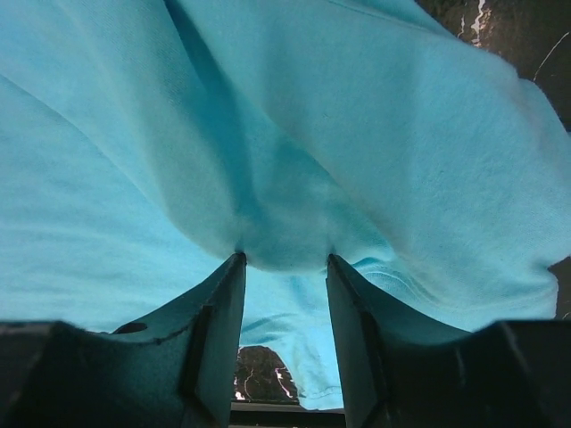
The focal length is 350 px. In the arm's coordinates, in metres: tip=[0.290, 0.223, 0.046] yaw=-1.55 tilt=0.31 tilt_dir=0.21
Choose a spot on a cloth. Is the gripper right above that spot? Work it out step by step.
Cloth: at (179, 134)
Spot straight below the gripper: (286, 247)
Error right in the image ≈ -0.039 m
Error up in the image ≈ 0.054 m
Image right, in the arm's axes = (cos(yaw), sin(yaw)) = (cos(-1.55), sin(-1.55)) = (0.021, -1.000)
Image up, in the arm's axes = (-sin(yaw), cos(yaw)) = (1.000, 0.021)
Move = error right · image right + error up · image up = -0.039 · (0.021, -1.000) + 0.054 · (1.000, 0.021) = (0.053, 0.040) m
Goal = tip + move = (0.290, 0.223) + (0.053, 0.040) = (0.343, 0.263) m
Length of the move = √(0.053² + 0.040²) = 0.066 m
Lined up (within 0.02 m)? 0.066 ≥ 0.02, so no
